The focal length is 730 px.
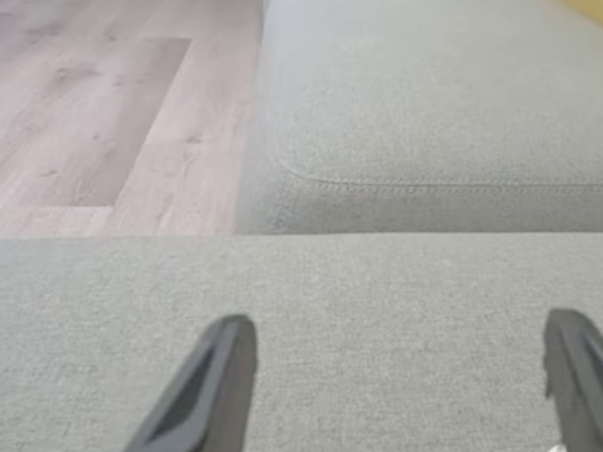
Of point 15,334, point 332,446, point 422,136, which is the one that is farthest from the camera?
point 422,136

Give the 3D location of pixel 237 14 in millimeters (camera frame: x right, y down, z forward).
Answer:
(-232, -792, 2841)

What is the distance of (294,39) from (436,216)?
18.76 inches

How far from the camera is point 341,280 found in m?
0.420

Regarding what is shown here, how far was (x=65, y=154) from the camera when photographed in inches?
62.14

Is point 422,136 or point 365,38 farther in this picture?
point 365,38

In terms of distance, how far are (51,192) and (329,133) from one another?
33.88 inches

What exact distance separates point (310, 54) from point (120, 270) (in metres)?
0.571

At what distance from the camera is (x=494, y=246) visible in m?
0.460

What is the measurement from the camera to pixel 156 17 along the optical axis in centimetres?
274.7

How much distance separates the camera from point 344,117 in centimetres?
72.5

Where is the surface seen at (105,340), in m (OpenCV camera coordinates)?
(-0.095, 0.057, 0.371)

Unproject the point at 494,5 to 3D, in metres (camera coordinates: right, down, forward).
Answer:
(0.319, -0.365, 1.196)

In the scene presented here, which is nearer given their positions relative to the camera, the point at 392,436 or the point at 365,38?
the point at 392,436

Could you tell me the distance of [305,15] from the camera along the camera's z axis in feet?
3.748

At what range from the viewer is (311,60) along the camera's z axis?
917 millimetres

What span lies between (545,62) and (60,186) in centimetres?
94.7

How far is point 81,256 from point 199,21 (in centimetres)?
235.1

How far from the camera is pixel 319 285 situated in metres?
0.413

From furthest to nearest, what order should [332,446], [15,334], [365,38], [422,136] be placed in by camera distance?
[365,38] → [422,136] → [15,334] → [332,446]

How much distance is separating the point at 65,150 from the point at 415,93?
1040mm

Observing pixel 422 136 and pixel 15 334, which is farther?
pixel 422 136

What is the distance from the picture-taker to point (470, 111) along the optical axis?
2.385 ft
